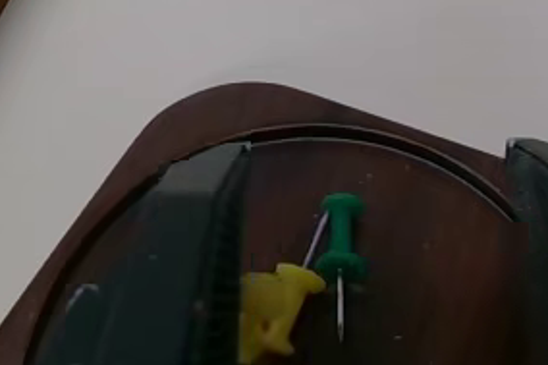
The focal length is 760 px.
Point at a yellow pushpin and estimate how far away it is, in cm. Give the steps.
Pixel: (271, 296)
Edges: (279, 354), (284, 263)
Span in the image = sqrt((284 - 279)**2 + (354 - 263)**2) = 91 px
True span ~ 1.4 cm
Depth = focal length * true span / span in the image = 760 * 1.4 / 91 = 11.7 cm
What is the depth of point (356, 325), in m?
0.117
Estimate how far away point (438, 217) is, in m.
0.126
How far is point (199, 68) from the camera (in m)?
0.162
